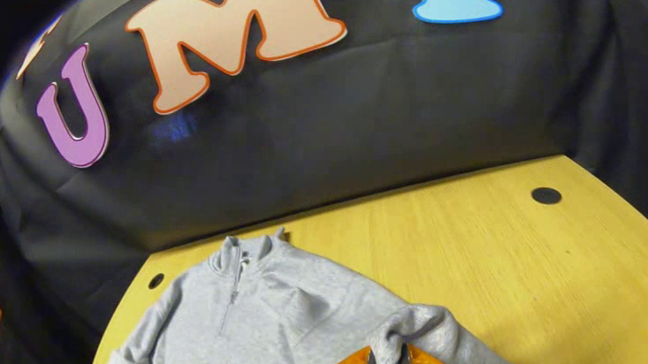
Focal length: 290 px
Q: How much distance separates the camera from the table @ (x=574, y=303)?
A. 9.3cm
B. 20.0cm
A: B
Q: The point at (x=593, y=196) or the point at (x=289, y=234), farther from camera?
A. the point at (x=289, y=234)
B. the point at (x=593, y=196)
A: A
Q: how far away is the garment @ (x=247, y=329) from the camera in this shot
A. 34.2cm
B. 71.3cm
C. 102.8cm
D. 49.4cm
A: A
Q: whether the point at (x=550, y=203) is farther from the viewer than the point at (x=216, y=125)
A. Yes
B. No
A: B
Q: What's the 3D distance the garment @ (x=247, y=329) to the table @ (x=574, y=303)?
A. 76.3cm
B. 43.4cm
A: B
Q: The point at (x=540, y=353) closer than the point at (x=301, y=51)?
A. No
B. Yes
A: B
